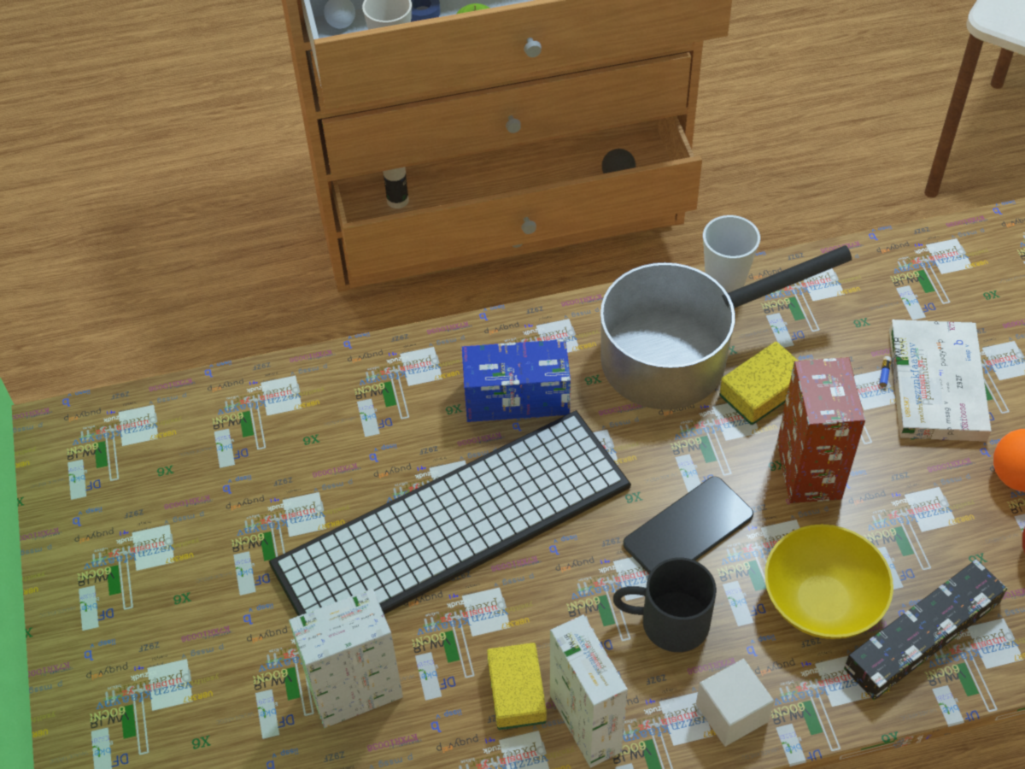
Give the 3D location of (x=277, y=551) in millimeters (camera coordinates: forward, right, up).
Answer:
(1841, -286, -203)

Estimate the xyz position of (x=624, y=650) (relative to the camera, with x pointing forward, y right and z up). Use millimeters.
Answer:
(1754, 130, -309)

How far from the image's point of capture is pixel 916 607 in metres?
1.738

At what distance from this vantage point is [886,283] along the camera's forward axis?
6.792ft

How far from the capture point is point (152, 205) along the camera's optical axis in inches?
125.74

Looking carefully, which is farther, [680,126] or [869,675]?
[680,126]

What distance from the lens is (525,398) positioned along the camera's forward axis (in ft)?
6.281

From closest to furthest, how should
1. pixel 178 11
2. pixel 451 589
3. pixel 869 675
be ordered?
pixel 869 675 → pixel 451 589 → pixel 178 11

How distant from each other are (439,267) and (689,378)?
121.7cm

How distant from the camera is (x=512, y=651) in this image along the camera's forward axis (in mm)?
1719

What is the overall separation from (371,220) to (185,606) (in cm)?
109.7

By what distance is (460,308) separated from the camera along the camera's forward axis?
3.013 metres

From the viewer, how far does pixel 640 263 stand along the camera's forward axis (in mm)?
3072

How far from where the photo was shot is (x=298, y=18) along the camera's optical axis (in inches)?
97.63

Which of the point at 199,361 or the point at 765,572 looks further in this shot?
the point at 199,361

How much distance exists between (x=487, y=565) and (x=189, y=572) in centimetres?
36.0

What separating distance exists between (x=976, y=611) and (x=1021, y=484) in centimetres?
19.0
